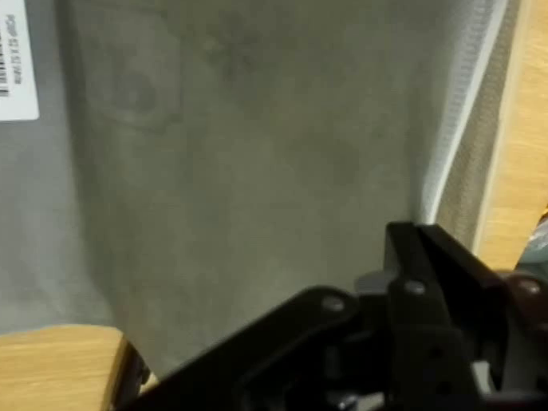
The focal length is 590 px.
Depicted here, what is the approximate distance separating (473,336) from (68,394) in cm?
30.2

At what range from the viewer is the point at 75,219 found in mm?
280

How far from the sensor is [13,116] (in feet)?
0.828

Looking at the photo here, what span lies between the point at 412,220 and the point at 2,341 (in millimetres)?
250

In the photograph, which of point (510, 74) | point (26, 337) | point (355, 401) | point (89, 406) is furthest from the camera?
point (89, 406)

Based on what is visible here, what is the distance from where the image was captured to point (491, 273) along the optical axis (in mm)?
131

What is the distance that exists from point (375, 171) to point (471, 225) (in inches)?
1.26

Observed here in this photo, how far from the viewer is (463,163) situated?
0.161 metres

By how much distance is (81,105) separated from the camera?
0.834 feet

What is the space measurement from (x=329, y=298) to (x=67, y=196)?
0.619 feet

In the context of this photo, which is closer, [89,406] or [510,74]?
[510,74]

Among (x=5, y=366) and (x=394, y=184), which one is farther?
(x=5, y=366)

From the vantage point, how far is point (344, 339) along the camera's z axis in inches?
4.61

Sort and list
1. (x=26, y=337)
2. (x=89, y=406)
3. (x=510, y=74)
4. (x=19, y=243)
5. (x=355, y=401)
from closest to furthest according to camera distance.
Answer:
(x=355, y=401), (x=510, y=74), (x=19, y=243), (x=26, y=337), (x=89, y=406)

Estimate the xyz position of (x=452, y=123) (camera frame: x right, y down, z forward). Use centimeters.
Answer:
(4.9, -2.2, 15.7)

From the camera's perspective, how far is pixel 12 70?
0.243 metres

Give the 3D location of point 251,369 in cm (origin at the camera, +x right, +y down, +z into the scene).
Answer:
(-0.4, 2.8, 10.0)

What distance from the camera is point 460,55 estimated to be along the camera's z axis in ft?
0.496

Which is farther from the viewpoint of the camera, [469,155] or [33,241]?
[33,241]

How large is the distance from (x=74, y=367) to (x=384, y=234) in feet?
0.825

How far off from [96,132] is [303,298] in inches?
6.56

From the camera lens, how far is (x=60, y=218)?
279mm

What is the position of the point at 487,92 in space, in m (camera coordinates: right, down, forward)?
(0.058, -0.031, 0.154)
